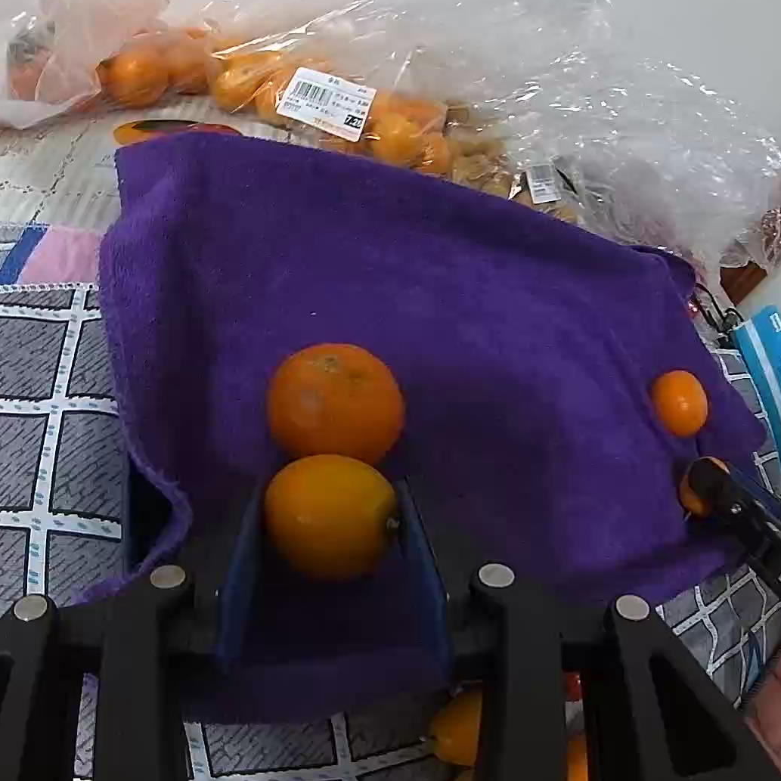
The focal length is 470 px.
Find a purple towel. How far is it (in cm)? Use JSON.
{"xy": [413, 270], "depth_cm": 21.9}
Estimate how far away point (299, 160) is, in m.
0.191
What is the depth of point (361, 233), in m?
0.212
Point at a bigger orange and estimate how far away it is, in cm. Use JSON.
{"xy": [334, 404], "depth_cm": 12.9}
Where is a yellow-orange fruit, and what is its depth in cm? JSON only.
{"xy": [330, 516], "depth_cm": 10.4}
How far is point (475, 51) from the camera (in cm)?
25.6
